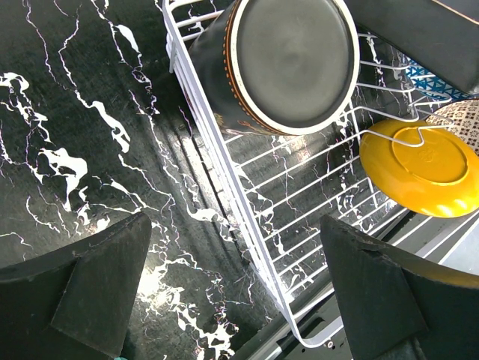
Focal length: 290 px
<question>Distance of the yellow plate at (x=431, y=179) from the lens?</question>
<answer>32.0 centimeters</answer>
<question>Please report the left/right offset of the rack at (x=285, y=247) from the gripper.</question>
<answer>5.9 centimeters to the right</answer>
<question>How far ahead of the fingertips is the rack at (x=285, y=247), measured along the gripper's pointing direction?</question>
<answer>9.8 centimeters</answer>
